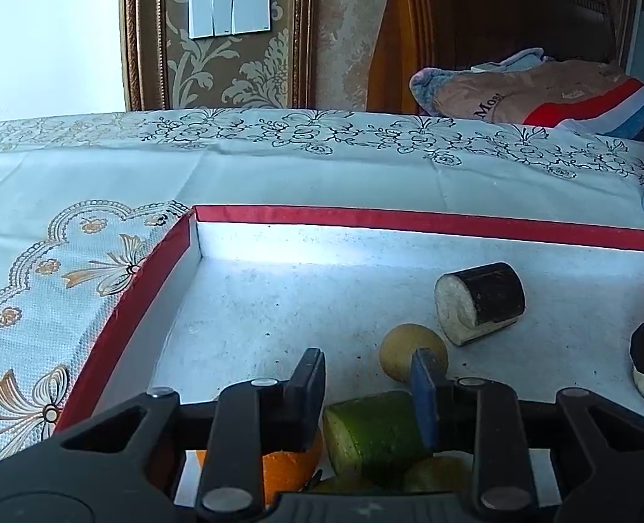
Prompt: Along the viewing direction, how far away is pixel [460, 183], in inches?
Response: 15.3

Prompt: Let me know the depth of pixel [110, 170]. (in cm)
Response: 39.5

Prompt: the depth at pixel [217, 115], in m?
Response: 0.526

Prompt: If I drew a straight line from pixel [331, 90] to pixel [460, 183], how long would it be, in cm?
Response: 81.6

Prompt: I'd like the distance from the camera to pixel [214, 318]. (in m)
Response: 0.240

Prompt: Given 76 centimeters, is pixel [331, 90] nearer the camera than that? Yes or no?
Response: no

